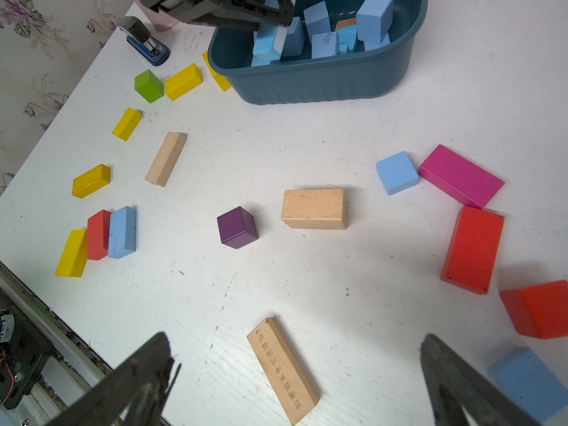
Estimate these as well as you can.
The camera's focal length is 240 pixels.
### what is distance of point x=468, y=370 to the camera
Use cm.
I'd estimate 7.1 centimeters.

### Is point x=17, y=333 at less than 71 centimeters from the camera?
yep

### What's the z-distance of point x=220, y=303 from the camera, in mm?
Somewhere near 260 millimeters.

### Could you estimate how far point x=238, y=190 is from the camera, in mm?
It's 299 millimeters away.

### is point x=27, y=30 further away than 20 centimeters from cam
yep

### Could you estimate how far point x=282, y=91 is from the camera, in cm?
It's roughly 28.8 centimeters from the lens.

